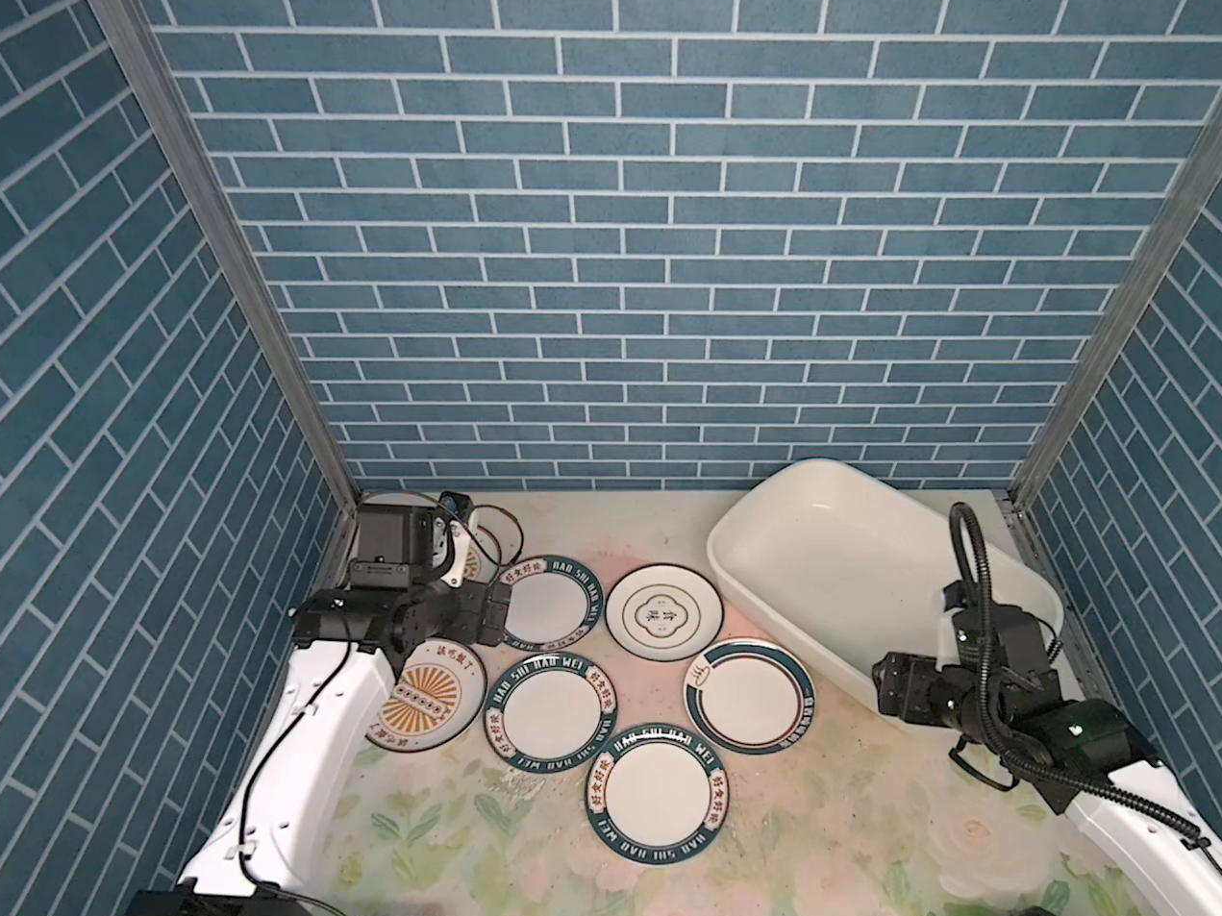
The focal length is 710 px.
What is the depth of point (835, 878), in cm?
83.8
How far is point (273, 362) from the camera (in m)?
1.037
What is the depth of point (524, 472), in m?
1.253
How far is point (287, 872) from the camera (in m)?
0.412
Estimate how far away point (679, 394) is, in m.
1.114
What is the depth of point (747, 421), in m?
1.148
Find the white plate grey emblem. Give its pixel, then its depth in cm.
(661, 610), 107.4 cm
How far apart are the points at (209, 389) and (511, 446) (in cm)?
44.2
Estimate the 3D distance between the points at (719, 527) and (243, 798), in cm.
75.0
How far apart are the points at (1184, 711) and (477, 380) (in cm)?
107.7
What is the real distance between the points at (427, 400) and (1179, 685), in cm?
113.5
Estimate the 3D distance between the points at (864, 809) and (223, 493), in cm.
91.6
